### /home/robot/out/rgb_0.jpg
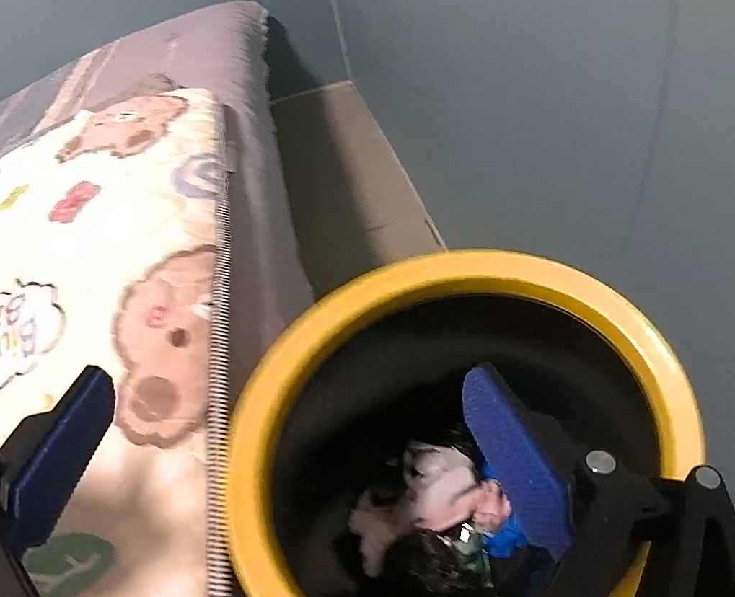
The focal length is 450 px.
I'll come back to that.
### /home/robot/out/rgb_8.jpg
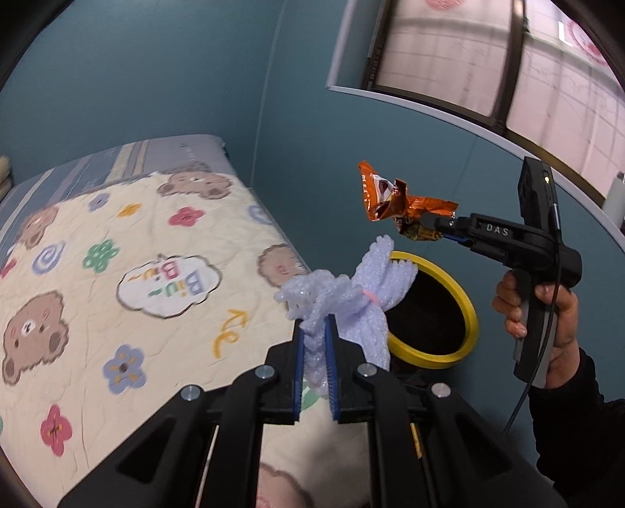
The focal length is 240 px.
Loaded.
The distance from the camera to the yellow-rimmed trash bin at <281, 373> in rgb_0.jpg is 26.2 centimeters.
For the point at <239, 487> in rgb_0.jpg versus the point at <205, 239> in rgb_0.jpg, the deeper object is the point at <205, 239> in rgb_0.jpg.
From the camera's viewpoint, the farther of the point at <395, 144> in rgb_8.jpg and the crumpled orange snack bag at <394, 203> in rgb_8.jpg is the point at <395, 144> in rgb_8.jpg.
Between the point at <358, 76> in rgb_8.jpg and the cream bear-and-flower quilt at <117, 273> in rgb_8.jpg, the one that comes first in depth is the cream bear-and-flower quilt at <117, 273> in rgb_8.jpg.
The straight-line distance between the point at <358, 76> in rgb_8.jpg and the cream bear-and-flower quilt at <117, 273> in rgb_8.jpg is 112.6 centimeters.
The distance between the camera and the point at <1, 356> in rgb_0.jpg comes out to 33.7 centimeters.
